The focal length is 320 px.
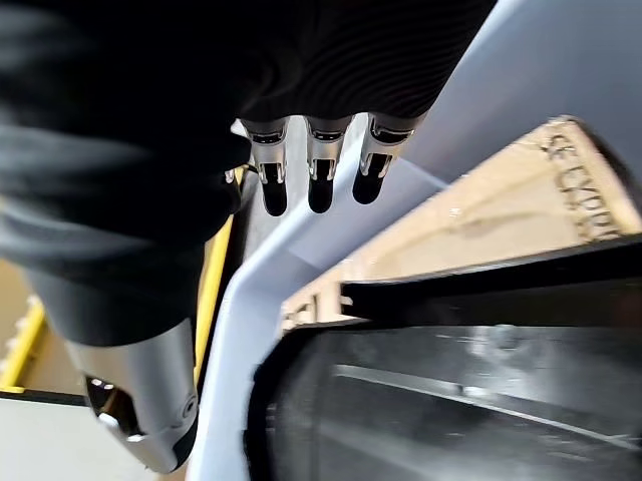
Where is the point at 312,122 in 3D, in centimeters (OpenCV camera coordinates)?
(0.3, -5.2, 12.4)

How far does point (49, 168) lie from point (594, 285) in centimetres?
17.9

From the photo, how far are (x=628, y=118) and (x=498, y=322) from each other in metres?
0.179

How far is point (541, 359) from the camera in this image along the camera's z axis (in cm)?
13.6

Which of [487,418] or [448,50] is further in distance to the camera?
[487,418]

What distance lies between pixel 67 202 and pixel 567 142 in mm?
201

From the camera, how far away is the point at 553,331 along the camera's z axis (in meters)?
0.137

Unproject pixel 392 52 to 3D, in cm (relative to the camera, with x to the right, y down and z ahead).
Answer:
(1.8, -4.3, 6.7)

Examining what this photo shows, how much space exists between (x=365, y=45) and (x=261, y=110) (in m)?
0.033

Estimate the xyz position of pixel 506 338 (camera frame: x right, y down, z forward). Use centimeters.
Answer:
(9.4, 3.9, 15.0)

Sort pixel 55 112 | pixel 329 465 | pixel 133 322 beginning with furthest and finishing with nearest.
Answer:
pixel 329 465
pixel 133 322
pixel 55 112

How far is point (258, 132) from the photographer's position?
127mm

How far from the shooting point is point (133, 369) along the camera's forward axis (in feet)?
0.240

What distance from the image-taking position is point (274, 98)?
0.077 m

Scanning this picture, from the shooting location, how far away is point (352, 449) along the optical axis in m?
0.190

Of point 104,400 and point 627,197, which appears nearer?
point 104,400

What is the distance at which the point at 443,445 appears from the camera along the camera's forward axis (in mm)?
153

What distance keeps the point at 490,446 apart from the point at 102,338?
6.20 inches

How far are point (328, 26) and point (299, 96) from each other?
20 millimetres

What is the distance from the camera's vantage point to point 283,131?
0.133 meters

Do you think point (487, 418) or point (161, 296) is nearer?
point (161, 296)

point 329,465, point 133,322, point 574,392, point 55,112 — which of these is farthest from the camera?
point 329,465

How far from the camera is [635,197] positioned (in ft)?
0.424
